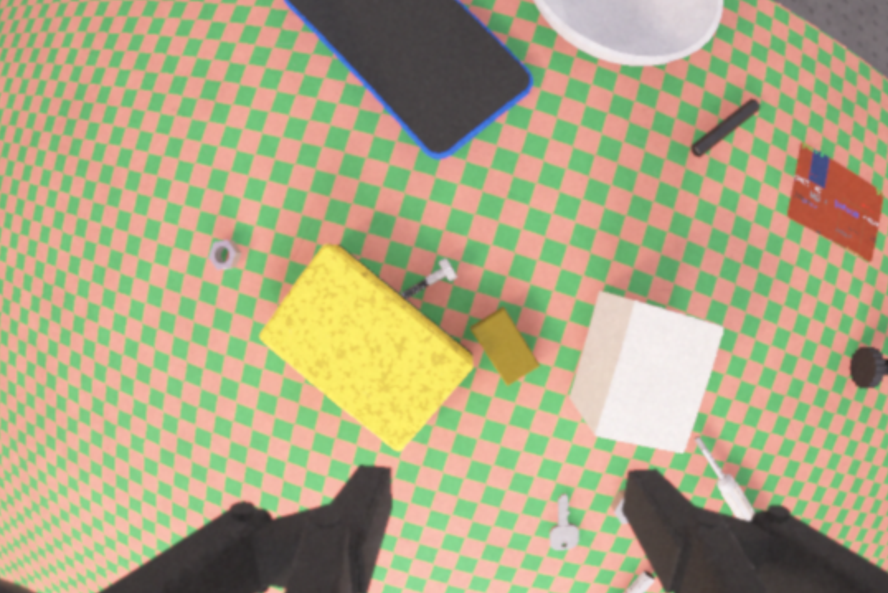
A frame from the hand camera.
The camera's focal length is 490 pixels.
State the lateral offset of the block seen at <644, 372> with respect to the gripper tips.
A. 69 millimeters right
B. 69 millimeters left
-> A.
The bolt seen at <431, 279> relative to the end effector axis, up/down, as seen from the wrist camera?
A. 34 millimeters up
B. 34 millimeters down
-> A.
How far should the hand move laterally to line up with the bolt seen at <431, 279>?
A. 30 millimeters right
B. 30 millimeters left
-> B.
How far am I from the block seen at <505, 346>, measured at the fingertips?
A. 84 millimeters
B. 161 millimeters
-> B.
